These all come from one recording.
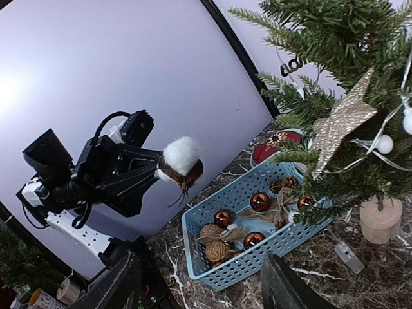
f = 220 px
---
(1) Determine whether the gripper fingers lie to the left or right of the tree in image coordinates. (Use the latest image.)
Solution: Left
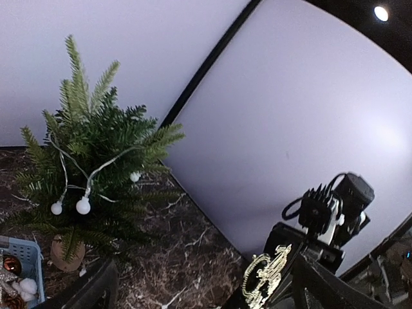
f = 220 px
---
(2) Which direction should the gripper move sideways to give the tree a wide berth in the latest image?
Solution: Right
